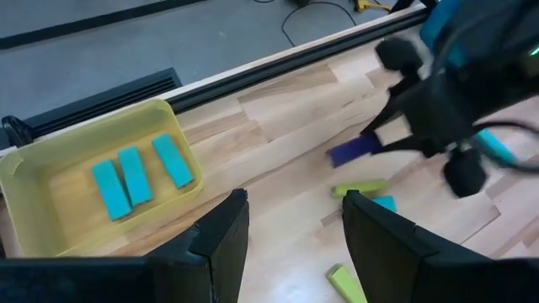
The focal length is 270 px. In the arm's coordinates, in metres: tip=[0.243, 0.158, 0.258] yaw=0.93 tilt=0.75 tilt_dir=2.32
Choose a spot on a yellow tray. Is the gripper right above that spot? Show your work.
Yellow tray: at (17, 185)
Where the gripper would land: (246, 245)
Gap right in the image ~ -0.256 m
Gap up in the image ~ 0.056 m
Image right, in the arm's axes = (cos(yaw), sin(yaw)) = (cos(0.93), sin(0.93)) = (0.598, 0.802)
Image up, in the arm's axes = (-sin(yaw), cos(yaw)) = (-0.802, 0.598)
Move = gap right * image right + gap up * image up = -0.256 * (0.598, 0.802) + 0.056 * (-0.802, 0.598) = (-0.198, -0.172) m
Target = tip + move = (0.243, 0.158) + (-0.198, -0.172) = (0.045, -0.014) m
Length of the move = sqrt((-0.198)**2 + (-0.172)**2) = 0.262 m
Lined up (within 0.02 m)? 0.262 >= 0.02, so no
